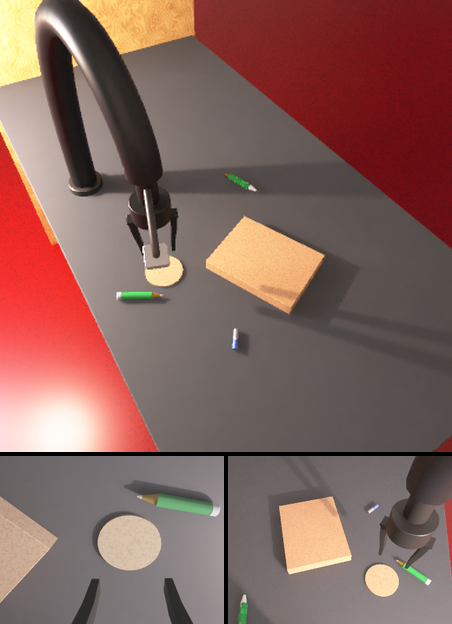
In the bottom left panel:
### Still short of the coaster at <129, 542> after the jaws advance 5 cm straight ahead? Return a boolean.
True

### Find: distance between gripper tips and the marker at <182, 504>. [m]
Around 0.111 m.

